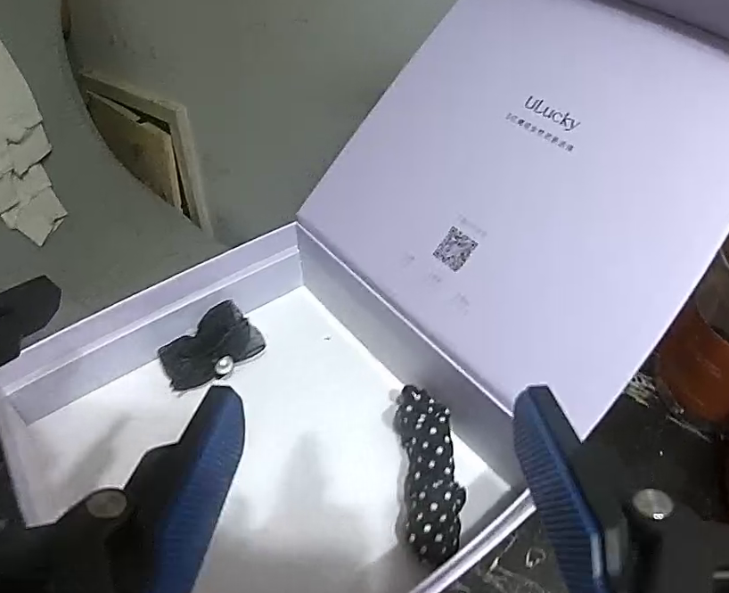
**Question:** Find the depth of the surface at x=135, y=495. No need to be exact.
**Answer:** around 0.08 metres

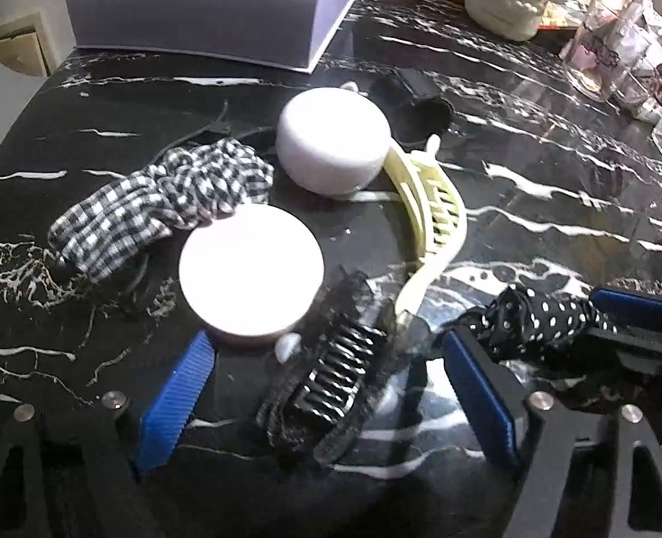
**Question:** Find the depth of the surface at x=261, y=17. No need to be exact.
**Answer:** around 0.17 metres

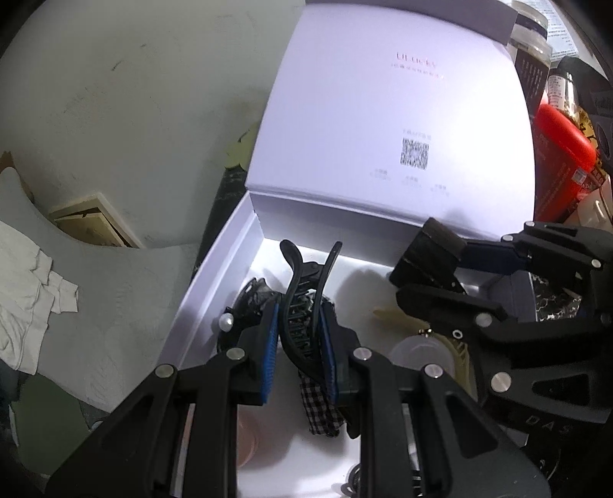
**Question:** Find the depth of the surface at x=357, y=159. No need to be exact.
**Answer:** around 0.15 metres

